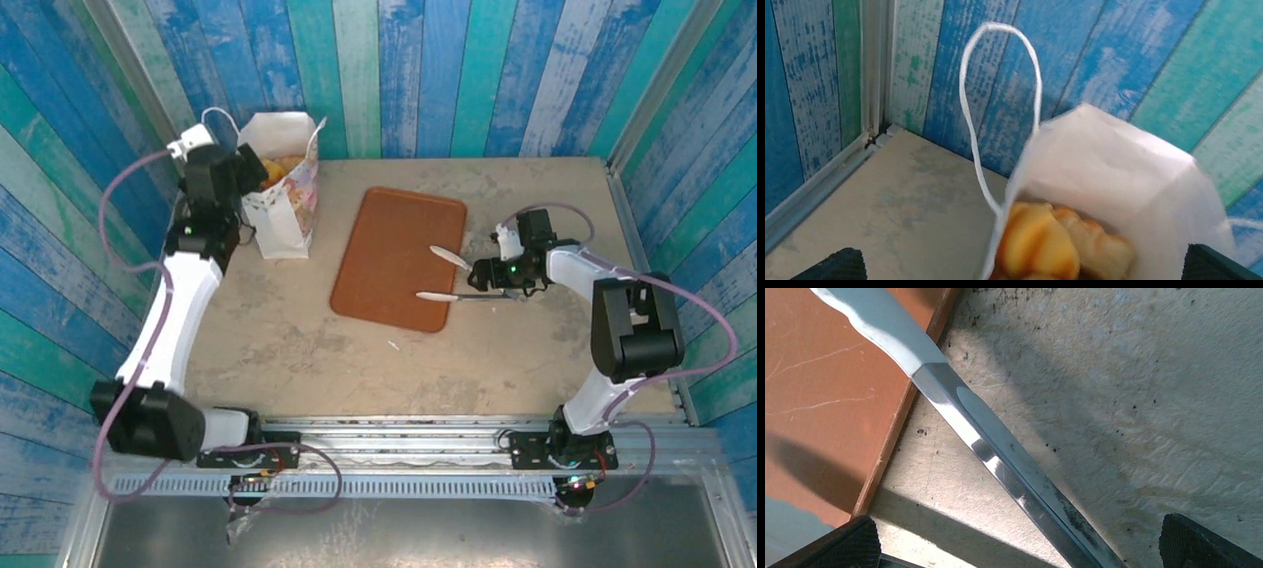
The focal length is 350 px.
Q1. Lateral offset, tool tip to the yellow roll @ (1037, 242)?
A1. right 1.2 centimeters

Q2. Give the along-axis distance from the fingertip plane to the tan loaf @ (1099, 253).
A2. 17.4 centimeters

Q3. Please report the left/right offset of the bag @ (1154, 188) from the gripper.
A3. right 12.5 centimeters

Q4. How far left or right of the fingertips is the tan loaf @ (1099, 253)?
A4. right 7.2 centimeters

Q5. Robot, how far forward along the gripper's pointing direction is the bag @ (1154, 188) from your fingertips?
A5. 20.8 centimeters

